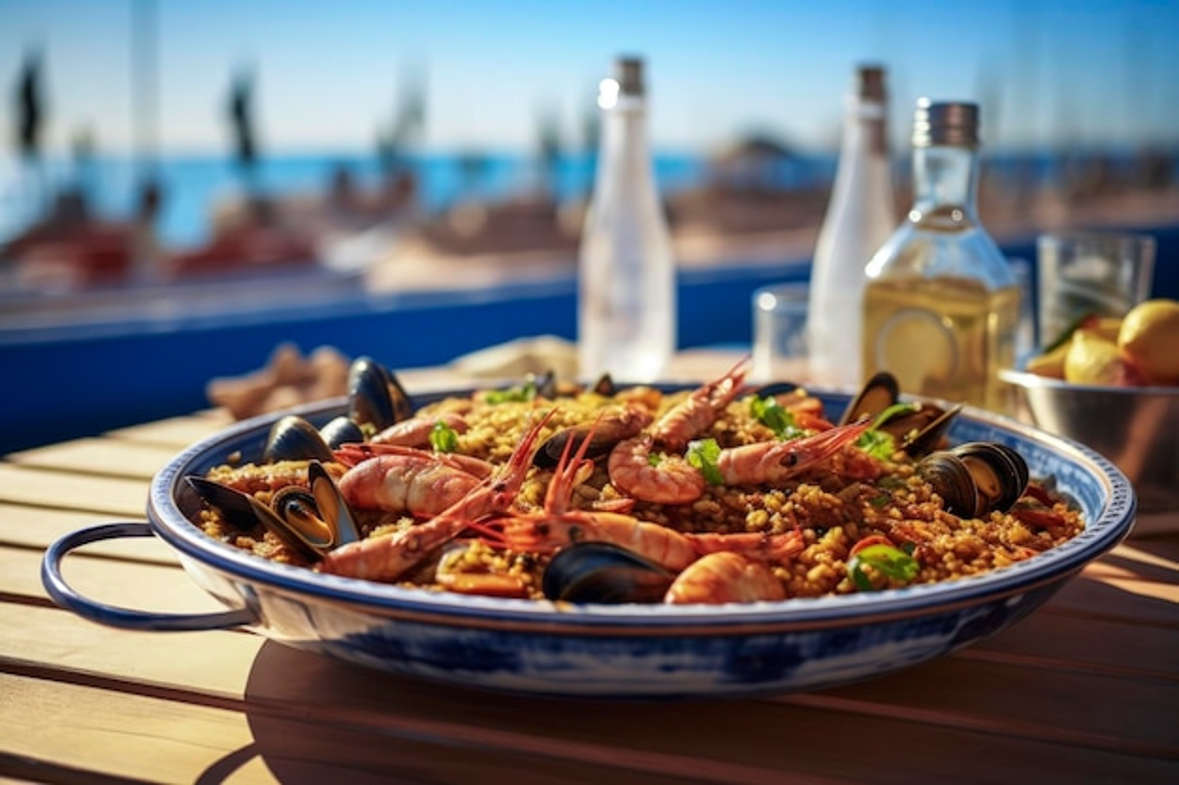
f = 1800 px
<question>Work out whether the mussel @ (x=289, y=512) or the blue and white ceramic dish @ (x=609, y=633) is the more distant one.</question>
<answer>The mussel lies farther out.</answer>
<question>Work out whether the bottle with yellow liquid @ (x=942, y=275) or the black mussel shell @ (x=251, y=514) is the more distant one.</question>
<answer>The bottle with yellow liquid lies farther out.</answer>
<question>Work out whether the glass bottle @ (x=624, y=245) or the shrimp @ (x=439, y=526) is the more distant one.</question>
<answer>The glass bottle lies farther out.</answer>
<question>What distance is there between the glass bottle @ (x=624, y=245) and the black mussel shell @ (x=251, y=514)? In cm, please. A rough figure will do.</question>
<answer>~61 centimeters</answer>
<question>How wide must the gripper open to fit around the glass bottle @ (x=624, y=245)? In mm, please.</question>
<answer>About 66 millimeters across.</answer>
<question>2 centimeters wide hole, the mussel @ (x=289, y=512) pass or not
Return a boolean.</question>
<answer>false</answer>
